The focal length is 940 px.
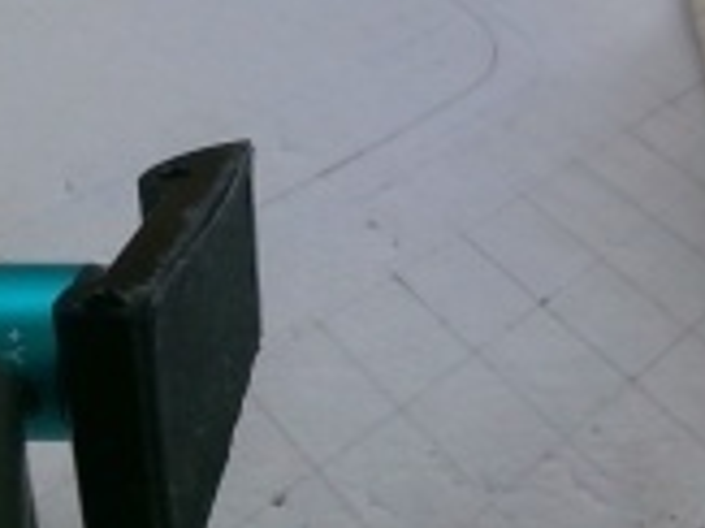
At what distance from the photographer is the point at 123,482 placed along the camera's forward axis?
0.07m

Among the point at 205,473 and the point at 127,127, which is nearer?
the point at 205,473

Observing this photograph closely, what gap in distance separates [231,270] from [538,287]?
4.55 inches

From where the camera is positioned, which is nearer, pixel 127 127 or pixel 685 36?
pixel 127 127

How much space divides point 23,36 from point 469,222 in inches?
4.89

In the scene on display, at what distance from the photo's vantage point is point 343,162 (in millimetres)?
217

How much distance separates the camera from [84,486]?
7.6 centimetres

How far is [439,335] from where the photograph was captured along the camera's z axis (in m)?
0.19

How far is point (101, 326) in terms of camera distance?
7.1cm

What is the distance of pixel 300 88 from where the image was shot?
0.769ft

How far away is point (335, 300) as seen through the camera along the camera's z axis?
0.629 ft

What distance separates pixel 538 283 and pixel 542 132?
0.163 ft

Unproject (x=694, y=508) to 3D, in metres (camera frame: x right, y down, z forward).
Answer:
(0.060, 0.043, 0.166)

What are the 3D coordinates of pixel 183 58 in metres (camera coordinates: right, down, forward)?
(-0.043, -0.053, 0.239)

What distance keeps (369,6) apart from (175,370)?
0.663 ft

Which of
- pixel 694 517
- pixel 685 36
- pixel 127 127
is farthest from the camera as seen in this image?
pixel 685 36

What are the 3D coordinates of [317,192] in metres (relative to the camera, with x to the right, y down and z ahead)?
(-0.007, -0.016, 0.211)

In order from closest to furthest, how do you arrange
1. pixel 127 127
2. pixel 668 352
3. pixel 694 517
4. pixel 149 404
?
1. pixel 149 404
2. pixel 694 517
3. pixel 668 352
4. pixel 127 127

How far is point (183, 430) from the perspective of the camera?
7.9cm

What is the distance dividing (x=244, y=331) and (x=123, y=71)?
0.15 metres

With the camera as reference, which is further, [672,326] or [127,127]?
[127,127]

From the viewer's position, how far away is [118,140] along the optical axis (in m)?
0.22

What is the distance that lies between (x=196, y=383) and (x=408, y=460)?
0.305ft
